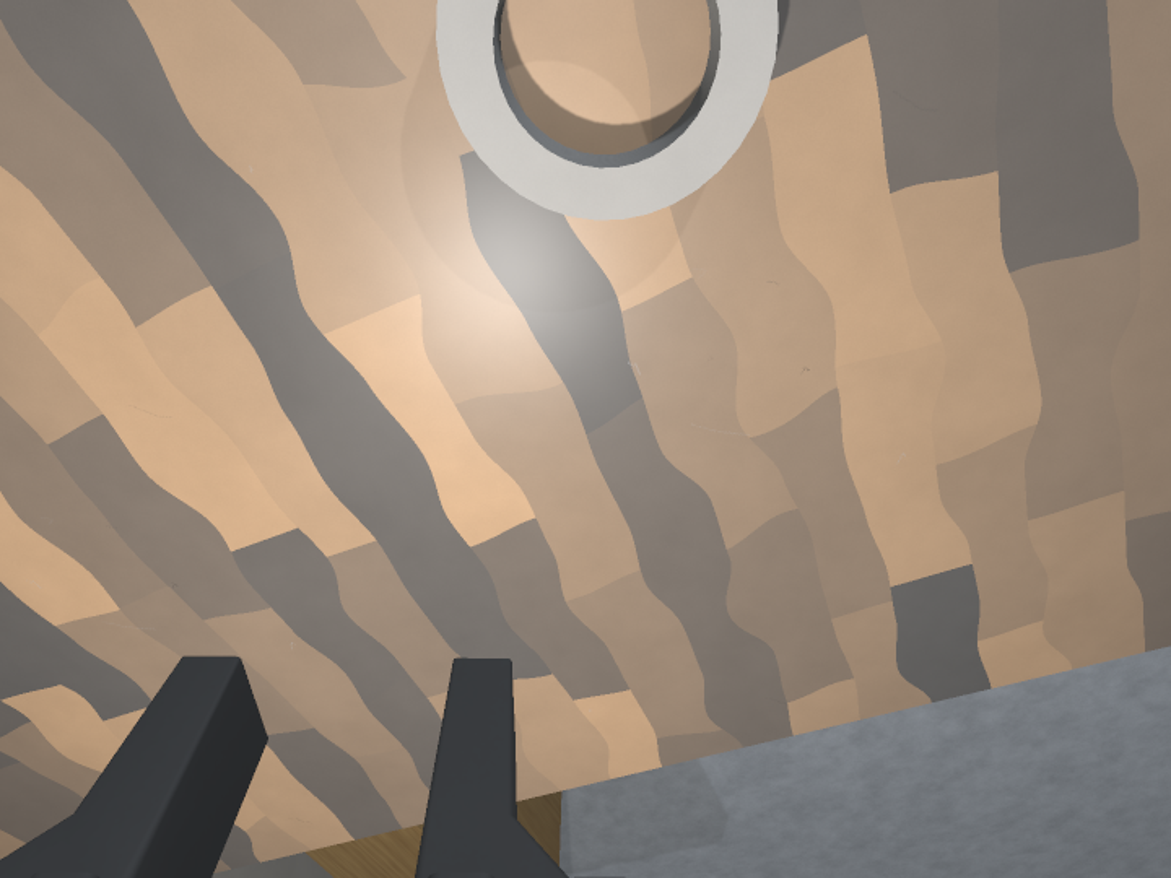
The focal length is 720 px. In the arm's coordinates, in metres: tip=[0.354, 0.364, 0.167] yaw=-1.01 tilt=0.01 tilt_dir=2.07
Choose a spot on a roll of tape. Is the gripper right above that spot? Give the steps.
Roll of tape: at (620, 173)
Spot straight below the gripper: (504, 240)
Gap right in the image ≈ 0.045 m
Gap up in the image ≈ 0.033 m
Image right, in the arm's axes = (cos(yaw), sin(yaw)) = (cos(-1.01), sin(-1.01)) = (0.532, -0.847)
Image up, in the arm's axes = (-sin(yaw), cos(yaw)) = (0.847, 0.532)
Move = gap right × image right + gap up × image up = 0.045 × (0.532, -0.847) + 0.033 × (0.847, 0.532) = (0.052, -0.021) m
New position = tip + move = (0.354, 0.364) + (0.052, -0.021) = (0.406, 0.343) m
Length of the move = √(0.052² + (-0.021)²) = 0.056 m
Lined up (within 0.02 m)? 0.056 ≥ 0.02, so no
